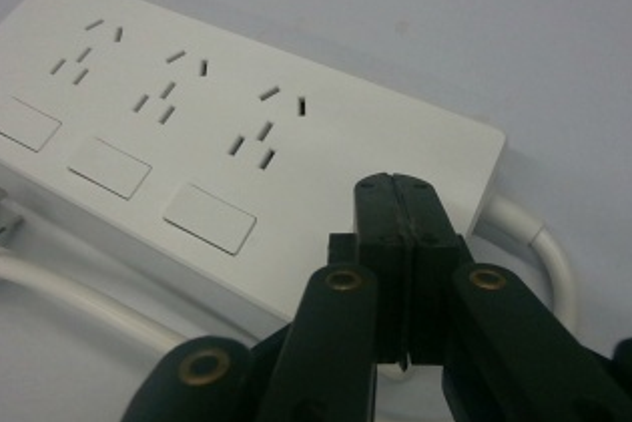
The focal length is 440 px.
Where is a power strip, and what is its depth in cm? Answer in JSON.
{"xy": [189, 143], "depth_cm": 15.4}
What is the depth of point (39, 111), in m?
0.17
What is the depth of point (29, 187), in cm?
18.1
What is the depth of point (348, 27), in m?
0.20
